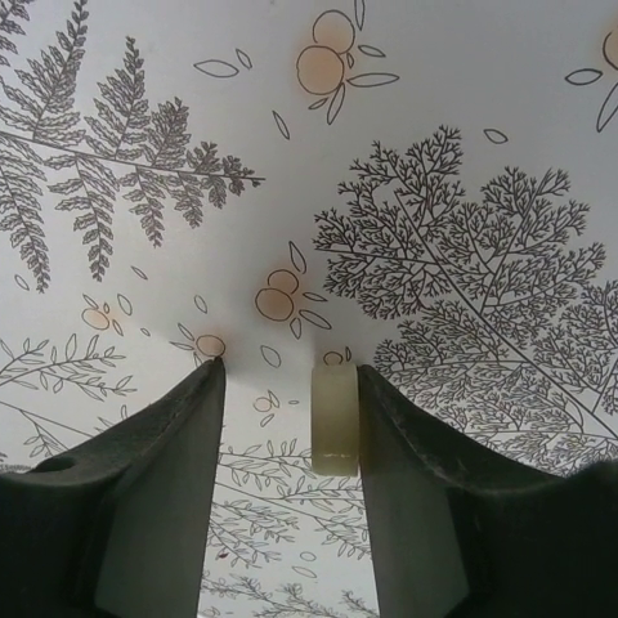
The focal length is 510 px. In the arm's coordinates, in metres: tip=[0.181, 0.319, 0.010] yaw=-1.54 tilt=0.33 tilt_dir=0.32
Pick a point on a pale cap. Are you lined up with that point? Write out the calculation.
Pale cap: at (335, 417)
Going straight down, the gripper lands at: (286, 368)
Gap right in the picture ≈ 0.015 m
Gap up in the picture ≈ -0.004 m
Picture right, in the arm's axes = (cos(yaw), sin(yaw)) = (cos(-1.54), sin(-1.54)) = (0.031, -1.000)
Picture up, in the arm's axes = (-sin(yaw), cos(yaw)) = (1.000, 0.031)
Move = gap right × picture right + gap up × picture up = 0.015 × (0.031, -1.000) + (-0.004) × (1.000, 0.031) = (-0.004, -0.015) m
Goal = tip + move = (0.181, 0.319) + (-0.004, -0.015) = (0.177, 0.304) m
Distance to move = √((-0.004)² + (-0.015)²) = 0.016 m
Lined up (within 0.02 m)? 0.016 < 0.02, so yes
